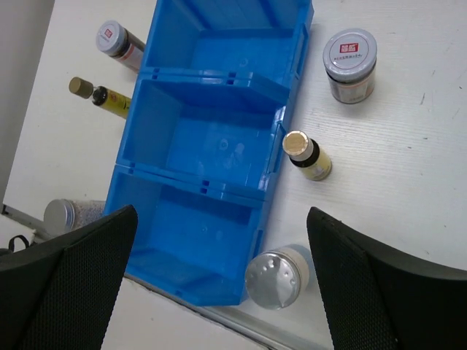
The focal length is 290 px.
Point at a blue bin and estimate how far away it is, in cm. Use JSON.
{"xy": [198, 237], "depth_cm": 50.4}
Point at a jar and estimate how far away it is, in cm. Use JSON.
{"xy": [349, 54], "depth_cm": 34.2}
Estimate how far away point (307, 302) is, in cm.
41.8
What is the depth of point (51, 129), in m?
0.72
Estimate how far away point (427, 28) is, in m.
0.39
